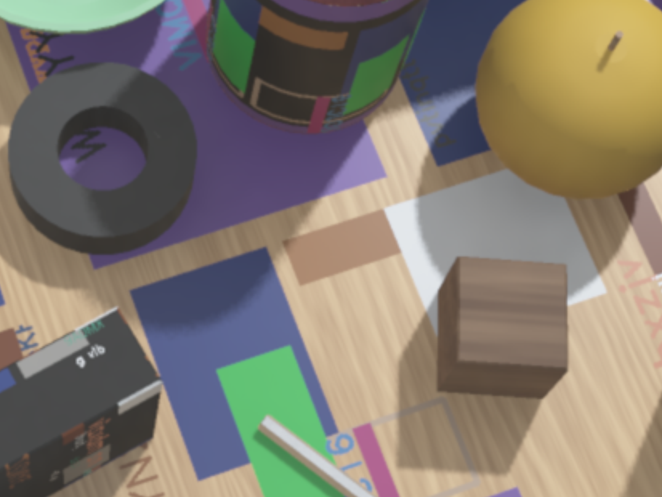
camera to the surface at (603, 183) distance pls
I need it in inches. A rough figure will do. Estimated at 25 inches.
Distance from camera to the surface at (555, 154): does it exceed 10 inches? yes
Report the depth difference of the surface at (79, 265) with respect to the box at (21, 433). I need it in inches. A rough figure will do. 4 inches more distance.
